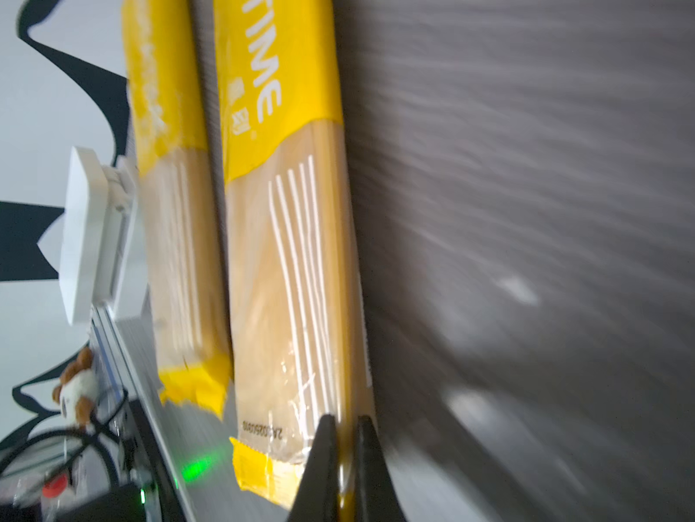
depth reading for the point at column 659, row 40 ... 65 mm
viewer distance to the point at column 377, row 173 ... 115 mm
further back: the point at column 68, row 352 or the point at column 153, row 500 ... the point at column 68, row 352
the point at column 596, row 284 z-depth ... 73 mm
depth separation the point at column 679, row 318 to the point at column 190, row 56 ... 148 mm
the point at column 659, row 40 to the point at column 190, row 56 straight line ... 250 mm
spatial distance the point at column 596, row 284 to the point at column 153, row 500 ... 337 mm
